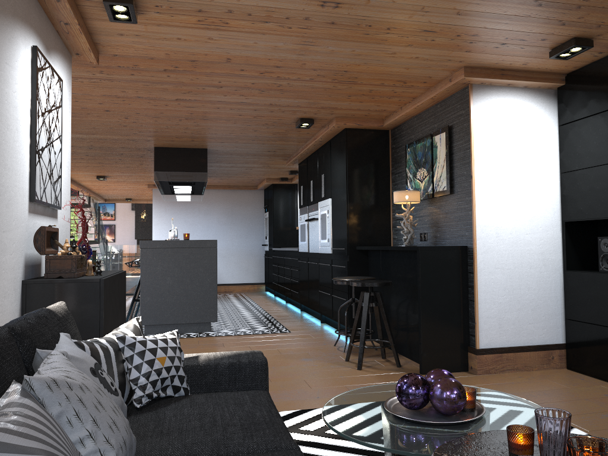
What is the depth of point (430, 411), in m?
2.085
